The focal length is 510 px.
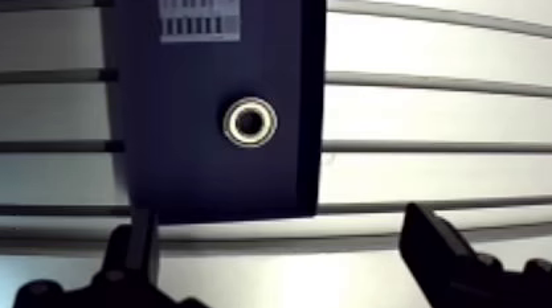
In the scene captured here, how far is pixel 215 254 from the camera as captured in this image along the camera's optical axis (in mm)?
369

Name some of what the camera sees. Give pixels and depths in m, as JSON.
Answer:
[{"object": "slotted aluminium table", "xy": [469, 106], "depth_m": 0.376}, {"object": "white barcode label", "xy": [199, 12], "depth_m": 0.307}, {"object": "dark rectangular tray", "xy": [163, 159], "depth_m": 0.336}, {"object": "bearing", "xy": [248, 120], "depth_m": 0.335}]

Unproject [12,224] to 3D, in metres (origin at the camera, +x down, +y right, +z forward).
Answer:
(0.053, -0.194, 0.339)

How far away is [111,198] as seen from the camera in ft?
1.136

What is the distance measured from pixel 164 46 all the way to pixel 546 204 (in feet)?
1.204

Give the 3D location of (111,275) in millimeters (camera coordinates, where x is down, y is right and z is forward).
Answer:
(30, -40, 118)

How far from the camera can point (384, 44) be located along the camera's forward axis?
345mm

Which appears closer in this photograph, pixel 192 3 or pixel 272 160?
pixel 192 3

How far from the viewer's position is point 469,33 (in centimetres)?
35.5

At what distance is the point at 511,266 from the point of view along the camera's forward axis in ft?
1.409

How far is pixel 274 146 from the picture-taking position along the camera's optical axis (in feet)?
1.142

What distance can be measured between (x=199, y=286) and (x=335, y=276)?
108mm

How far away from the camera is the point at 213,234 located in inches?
14.69

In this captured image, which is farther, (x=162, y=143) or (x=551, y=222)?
(x=551, y=222)

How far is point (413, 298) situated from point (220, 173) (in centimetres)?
20.9

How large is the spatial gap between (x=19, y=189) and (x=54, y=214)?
3.3 centimetres

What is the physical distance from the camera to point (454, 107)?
37.4 centimetres

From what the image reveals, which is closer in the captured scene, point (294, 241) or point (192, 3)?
point (192, 3)
